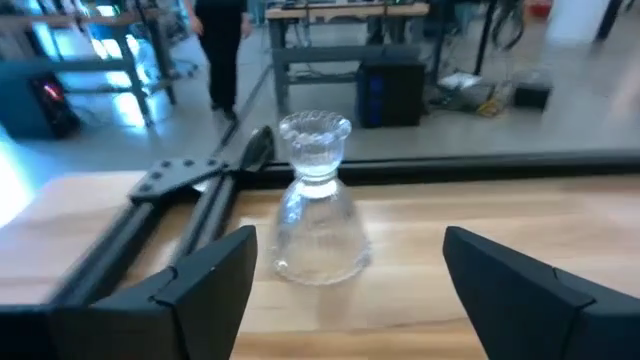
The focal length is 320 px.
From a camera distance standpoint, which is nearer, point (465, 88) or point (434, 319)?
point (434, 319)

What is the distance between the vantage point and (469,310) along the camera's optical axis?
9.2 cm

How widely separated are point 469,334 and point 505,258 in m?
0.114

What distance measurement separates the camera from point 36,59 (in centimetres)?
286.6

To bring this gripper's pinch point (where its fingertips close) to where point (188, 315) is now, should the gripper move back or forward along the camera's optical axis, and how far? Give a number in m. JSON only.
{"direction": "back", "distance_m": 0.046}

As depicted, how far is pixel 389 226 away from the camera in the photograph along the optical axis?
248mm

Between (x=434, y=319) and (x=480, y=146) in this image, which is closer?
(x=434, y=319)

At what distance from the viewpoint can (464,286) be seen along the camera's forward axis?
95 mm

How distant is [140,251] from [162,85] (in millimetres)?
3610

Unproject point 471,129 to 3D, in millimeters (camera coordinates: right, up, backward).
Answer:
(1199, 437, -2601)

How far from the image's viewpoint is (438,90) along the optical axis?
3.166 meters

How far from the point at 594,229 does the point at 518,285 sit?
8.94 inches

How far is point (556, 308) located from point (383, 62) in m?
2.571

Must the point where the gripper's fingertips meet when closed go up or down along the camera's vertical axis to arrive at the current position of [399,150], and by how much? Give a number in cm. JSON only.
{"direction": "up", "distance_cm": 25.8}

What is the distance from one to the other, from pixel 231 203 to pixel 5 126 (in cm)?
369.5

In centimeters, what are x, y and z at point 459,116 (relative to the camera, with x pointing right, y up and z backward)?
(121.3, 59.7, -286.4)

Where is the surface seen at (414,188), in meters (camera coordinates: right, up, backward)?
(0.082, -0.004, -0.290)

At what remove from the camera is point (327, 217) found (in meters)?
0.201

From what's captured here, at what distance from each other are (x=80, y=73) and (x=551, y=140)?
160.84 inches

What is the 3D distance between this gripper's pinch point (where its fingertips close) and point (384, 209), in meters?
0.161

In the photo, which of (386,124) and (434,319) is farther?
(386,124)

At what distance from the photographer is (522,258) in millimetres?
80

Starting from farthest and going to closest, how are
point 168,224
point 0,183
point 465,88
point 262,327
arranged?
point 465,88
point 0,183
point 168,224
point 262,327

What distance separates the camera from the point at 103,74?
10.191ft

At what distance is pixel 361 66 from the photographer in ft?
8.052

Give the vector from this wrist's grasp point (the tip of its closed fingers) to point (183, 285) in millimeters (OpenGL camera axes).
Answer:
(-38, -1, 44)

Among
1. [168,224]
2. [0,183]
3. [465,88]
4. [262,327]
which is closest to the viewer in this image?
[262,327]
